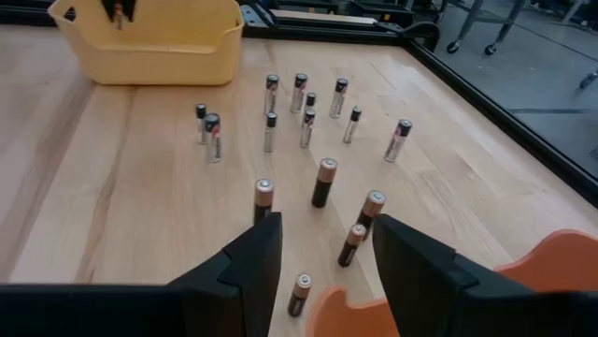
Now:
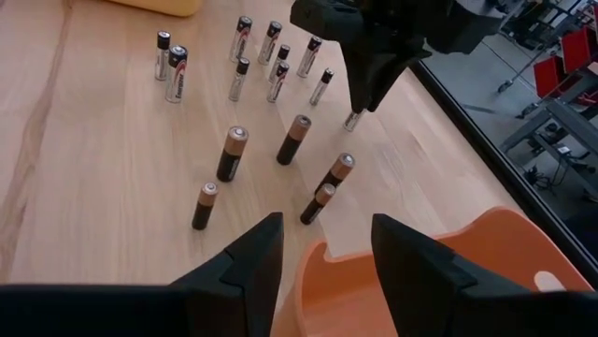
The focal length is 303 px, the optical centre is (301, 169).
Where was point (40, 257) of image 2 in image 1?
hidden
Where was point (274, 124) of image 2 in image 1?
[308, 169]
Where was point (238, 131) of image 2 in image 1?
[264, 183]
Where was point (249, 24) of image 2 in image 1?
[275, 81]
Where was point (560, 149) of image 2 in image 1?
out of view
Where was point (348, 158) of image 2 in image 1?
[377, 195]
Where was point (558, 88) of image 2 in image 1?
out of view
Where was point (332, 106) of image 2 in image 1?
[366, 141]
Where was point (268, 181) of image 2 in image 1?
[304, 226]
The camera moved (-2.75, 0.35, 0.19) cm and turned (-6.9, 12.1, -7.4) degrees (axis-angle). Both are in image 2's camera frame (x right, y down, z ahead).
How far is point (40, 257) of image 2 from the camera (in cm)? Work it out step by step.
Match in image 1: hidden, so can't triangulate
Estimated depth ≈ 15.2 cm
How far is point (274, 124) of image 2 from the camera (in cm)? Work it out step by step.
Match in image 1: (308, 169)
Lens distortion: small
With the camera's turn undone = (308, 169) rotated by (6.9, -12.1, 7.4) degrees = (246, 129)
Disparity in x = 246 - 274 = -28 px
Pixels from centre = 246 - 301 = -55 px
Depth = (focal length · move right - pixels from centre · move ahead) / disparity = (303 · (-2.75) - (-55) · 0.19) / (-28) = (-833.25 - (-10.45)) / (-28) = -822.8 / (-28) = 29.4 cm
